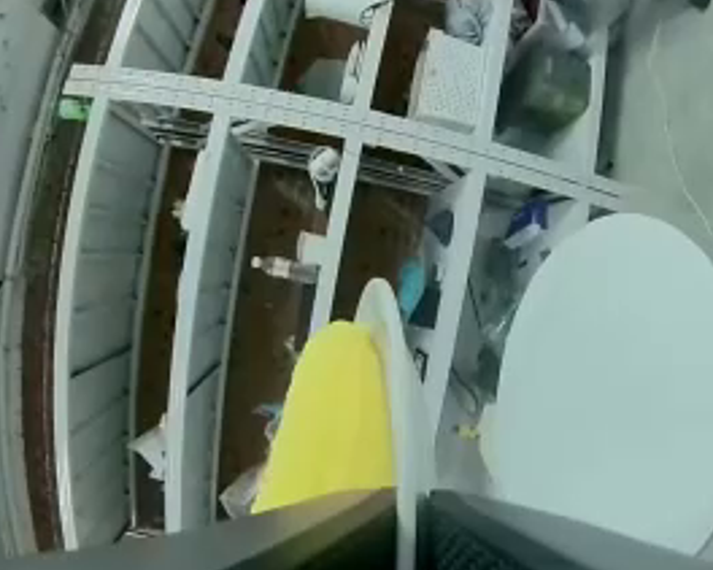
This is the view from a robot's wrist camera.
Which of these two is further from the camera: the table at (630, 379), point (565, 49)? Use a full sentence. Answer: Between point (565, 49) and the table at (630, 379), the one that lies farther from the camera is point (565, 49).
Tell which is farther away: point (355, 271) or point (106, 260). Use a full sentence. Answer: Of point (355, 271) and point (106, 260), the one with the larger depth is point (355, 271).
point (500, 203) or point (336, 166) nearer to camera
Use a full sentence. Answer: In the comparison between point (500, 203) and point (336, 166), the closer to the camera is point (336, 166).
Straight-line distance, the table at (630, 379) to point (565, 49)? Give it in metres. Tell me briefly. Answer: Straight-line distance, the table at (630, 379) to point (565, 49): 1.39 m.
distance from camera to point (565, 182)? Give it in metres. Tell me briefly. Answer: The range from the camera to point (565, 182) is 1.29 m.
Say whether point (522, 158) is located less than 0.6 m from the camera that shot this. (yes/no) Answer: No.
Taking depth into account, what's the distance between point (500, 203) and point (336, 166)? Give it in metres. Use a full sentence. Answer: Point (336, 166) lies at a distance from point (500, 203) of about 0.93 m.
